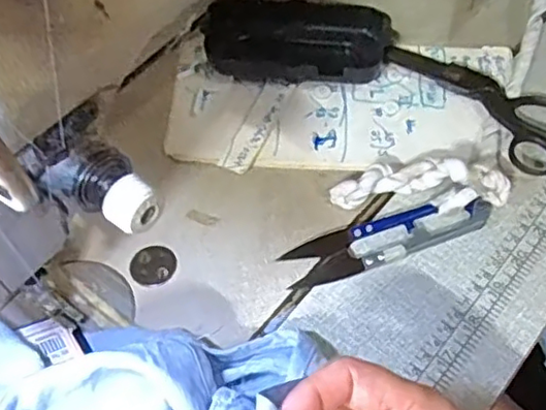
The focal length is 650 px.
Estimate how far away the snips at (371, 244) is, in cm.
35.9
